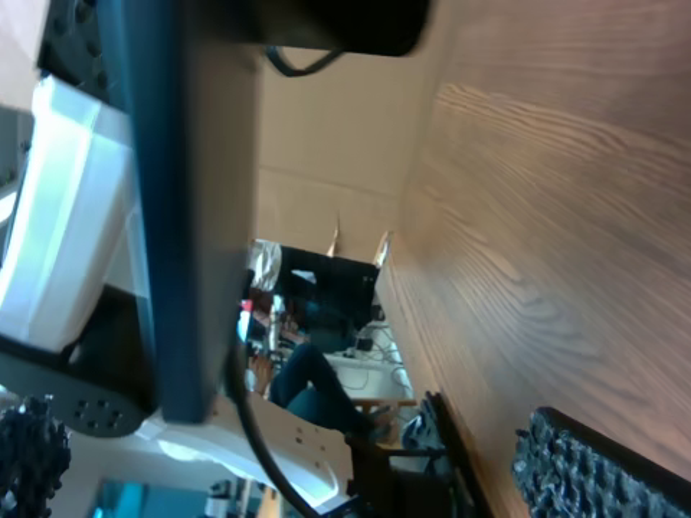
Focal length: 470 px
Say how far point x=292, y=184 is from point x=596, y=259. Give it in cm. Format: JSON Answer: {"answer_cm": 63.2}
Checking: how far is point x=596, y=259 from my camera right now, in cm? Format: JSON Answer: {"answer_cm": 40.5}
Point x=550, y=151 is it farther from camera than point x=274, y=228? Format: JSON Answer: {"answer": false}
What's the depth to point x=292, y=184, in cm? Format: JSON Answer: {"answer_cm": 93.3}
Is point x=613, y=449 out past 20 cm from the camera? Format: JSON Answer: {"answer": false}
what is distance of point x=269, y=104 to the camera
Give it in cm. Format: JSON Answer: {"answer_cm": 86.8}
